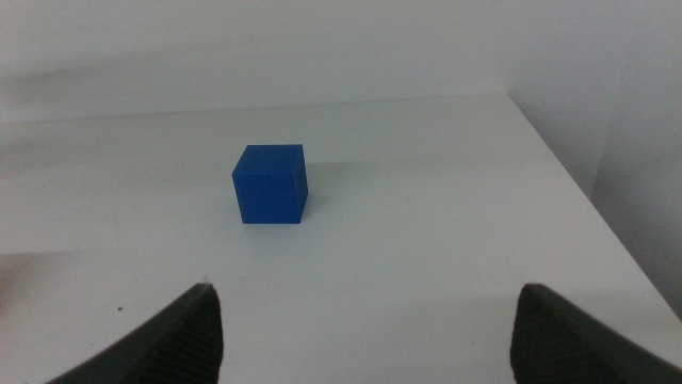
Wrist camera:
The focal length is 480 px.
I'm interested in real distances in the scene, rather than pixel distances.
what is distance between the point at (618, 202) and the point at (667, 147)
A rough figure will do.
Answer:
About 0.12 m.
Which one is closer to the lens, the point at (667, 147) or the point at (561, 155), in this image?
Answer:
The point at (667, 147).
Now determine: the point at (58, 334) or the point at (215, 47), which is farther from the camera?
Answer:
The point at (215, 47).
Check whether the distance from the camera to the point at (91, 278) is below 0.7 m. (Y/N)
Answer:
Y.
